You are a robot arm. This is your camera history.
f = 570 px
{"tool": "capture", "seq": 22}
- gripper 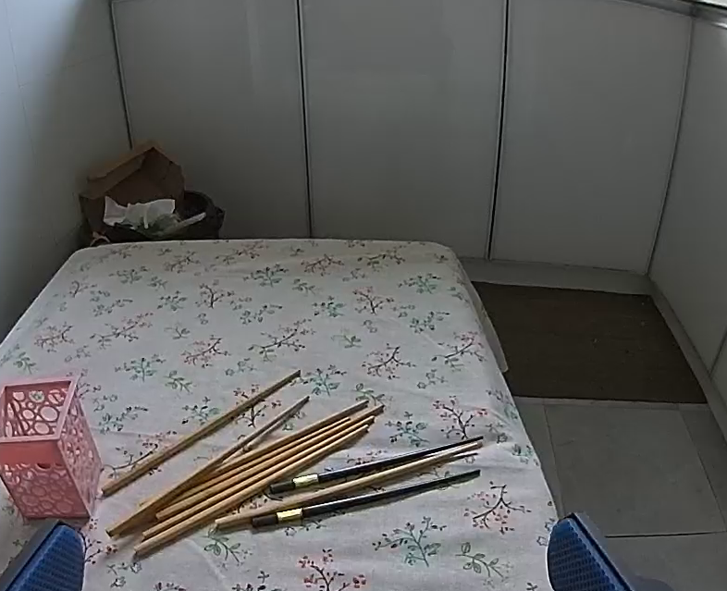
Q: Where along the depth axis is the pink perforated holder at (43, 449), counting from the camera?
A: 14.8 inches
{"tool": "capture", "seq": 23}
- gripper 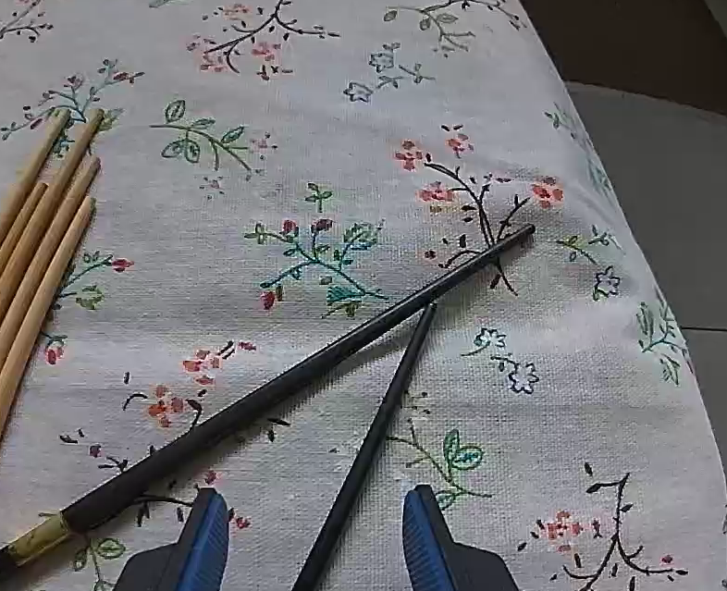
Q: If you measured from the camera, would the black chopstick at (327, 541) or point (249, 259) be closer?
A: the black chopstick at (327, 541)
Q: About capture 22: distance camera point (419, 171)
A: 46.9 inches
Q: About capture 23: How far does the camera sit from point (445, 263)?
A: 6.6 inches
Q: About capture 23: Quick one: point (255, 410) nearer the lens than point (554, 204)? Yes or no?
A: yes
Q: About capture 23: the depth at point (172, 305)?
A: 6.3 inches
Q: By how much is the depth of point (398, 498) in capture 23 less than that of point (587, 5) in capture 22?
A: 32.7 inches
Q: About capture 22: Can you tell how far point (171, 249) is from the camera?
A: 32.7 inches
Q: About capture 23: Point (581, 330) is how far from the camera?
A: 6.4 inches
